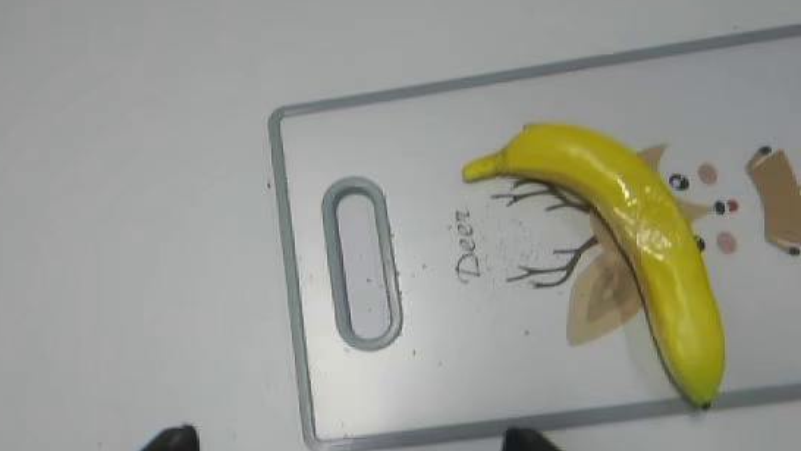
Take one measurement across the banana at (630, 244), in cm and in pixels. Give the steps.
Actual size ≈ 15.3 cm
Opposite edges: (518, 135), (722, 334)
Size in pixels = √((722 − 518)² + (334 − 135)²) = 285 px
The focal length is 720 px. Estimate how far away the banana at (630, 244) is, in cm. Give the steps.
Distance = focal length × actual size / size in pixels = 720 × 15.3 / 285 = 38.7 cm
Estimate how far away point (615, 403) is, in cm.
40.3
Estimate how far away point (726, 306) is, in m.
0.407
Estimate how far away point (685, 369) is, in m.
0.376
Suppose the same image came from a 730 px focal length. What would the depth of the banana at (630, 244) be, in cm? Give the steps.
Distance = focal length × actual size / size in pixels = 730 × 15.3 / 285 = 39.2 cm
